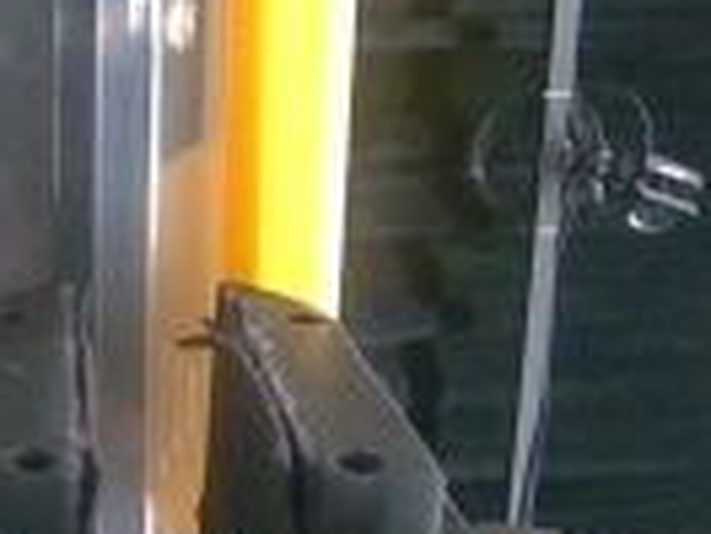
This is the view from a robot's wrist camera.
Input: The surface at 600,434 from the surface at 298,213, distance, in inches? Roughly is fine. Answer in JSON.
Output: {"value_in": 86}
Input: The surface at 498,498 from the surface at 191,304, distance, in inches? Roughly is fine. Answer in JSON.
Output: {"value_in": 83}
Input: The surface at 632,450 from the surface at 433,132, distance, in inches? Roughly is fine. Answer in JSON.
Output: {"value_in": 27}
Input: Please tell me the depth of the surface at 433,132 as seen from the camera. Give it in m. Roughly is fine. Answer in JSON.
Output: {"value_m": 2.00}
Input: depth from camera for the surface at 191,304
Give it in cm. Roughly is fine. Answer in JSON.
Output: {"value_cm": 10}
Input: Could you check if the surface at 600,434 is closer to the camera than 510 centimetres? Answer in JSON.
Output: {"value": true}
